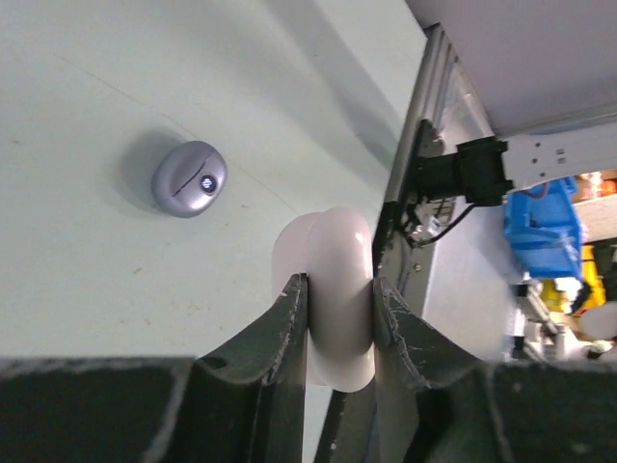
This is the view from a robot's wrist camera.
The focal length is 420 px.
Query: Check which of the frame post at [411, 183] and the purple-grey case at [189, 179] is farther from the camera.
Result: the frame post
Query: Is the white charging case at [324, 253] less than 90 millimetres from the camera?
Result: nope
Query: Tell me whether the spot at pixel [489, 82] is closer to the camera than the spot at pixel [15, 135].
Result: nope
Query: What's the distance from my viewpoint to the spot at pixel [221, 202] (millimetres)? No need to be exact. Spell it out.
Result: three hundred sixty-seven millimetres
